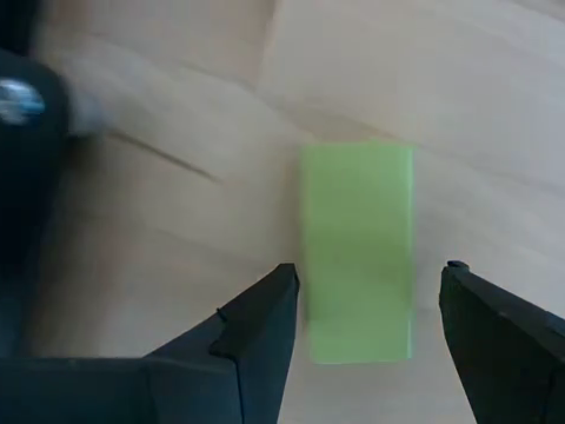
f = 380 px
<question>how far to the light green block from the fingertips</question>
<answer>1.2 cm</answer>
